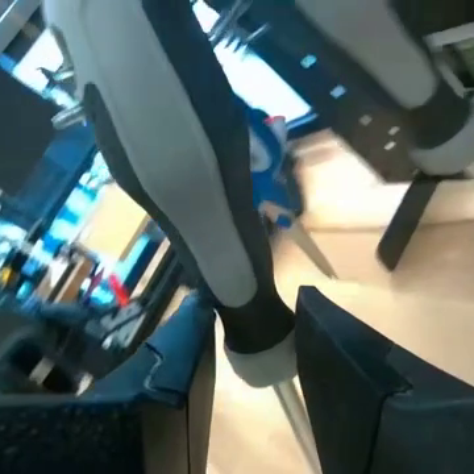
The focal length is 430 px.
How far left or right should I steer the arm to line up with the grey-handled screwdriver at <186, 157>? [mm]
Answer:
18 left
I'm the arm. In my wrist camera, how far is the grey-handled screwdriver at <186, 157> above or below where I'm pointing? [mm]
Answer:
41 up
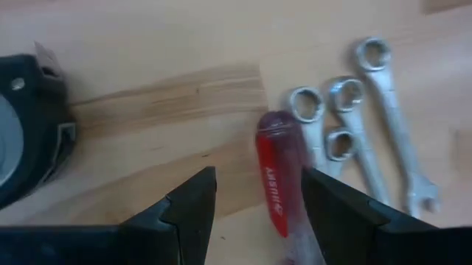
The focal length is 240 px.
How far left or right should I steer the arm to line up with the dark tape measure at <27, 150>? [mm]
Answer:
94 left
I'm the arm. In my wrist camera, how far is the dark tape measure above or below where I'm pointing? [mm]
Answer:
17 up
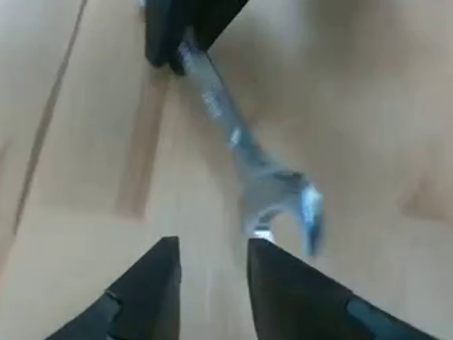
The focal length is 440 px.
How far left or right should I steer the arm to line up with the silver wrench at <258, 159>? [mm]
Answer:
19 right
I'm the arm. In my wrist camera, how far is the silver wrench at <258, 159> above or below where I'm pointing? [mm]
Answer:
9 up
